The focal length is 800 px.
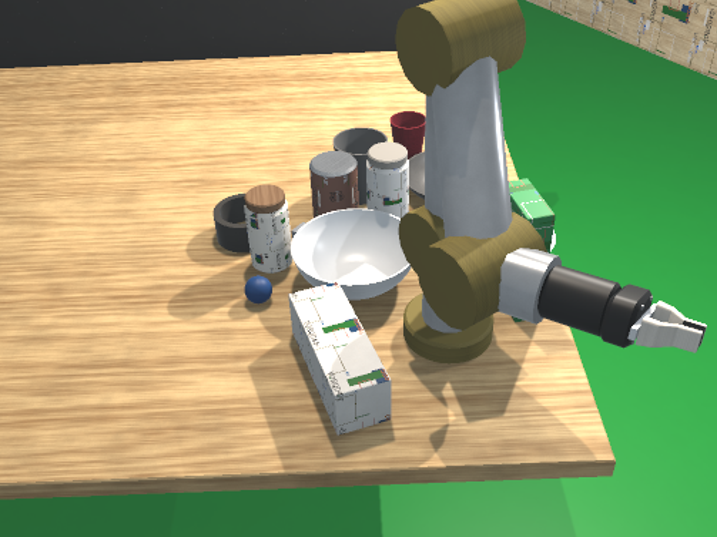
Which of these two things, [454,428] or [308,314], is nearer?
[454,428]

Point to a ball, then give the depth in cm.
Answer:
[258, 289], 112.3 cm

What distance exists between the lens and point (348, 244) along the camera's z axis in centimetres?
122.4

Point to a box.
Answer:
(341, 358)

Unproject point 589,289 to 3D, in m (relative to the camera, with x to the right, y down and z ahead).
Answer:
(0.214, 0.020, 0.747)

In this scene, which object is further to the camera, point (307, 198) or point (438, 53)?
point (307, 198)

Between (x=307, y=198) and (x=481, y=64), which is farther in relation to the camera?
(x=307, y=198)

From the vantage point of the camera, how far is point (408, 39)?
82.4 centimetres

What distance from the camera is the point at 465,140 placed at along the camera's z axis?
79.5 cm

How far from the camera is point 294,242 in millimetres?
1157

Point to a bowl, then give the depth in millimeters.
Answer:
[351,251], 1222 millimeters

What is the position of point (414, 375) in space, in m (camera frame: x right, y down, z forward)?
(0.071, 0.137, 1.030)

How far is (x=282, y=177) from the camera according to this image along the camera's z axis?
55.68 inches

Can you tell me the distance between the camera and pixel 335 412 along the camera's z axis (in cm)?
93.0

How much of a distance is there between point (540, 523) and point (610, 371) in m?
0.54

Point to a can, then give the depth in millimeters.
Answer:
(334, 183), 1219 millimeters

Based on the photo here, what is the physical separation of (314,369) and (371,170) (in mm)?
335

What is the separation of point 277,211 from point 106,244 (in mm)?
320

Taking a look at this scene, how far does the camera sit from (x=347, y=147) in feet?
4.40

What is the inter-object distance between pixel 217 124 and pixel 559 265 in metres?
0.96

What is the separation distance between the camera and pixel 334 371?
3.092 ft
